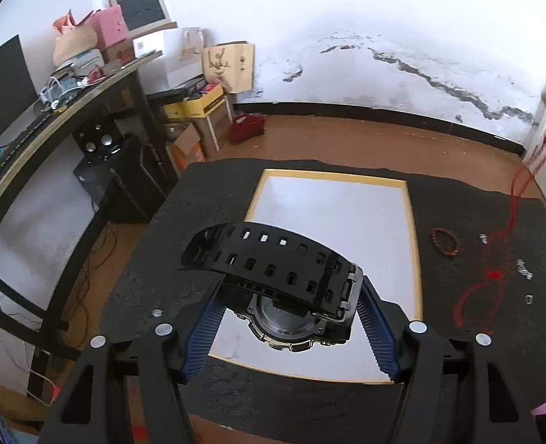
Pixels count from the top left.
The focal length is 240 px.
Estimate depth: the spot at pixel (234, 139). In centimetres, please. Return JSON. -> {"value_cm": 144.5}
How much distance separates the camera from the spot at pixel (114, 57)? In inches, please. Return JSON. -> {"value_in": 31.8}
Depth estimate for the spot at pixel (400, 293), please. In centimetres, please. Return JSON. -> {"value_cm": 29.3}
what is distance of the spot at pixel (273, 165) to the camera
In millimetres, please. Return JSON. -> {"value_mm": 587}
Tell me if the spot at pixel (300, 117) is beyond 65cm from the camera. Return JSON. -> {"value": true}
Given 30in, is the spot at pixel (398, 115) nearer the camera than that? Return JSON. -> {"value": false}
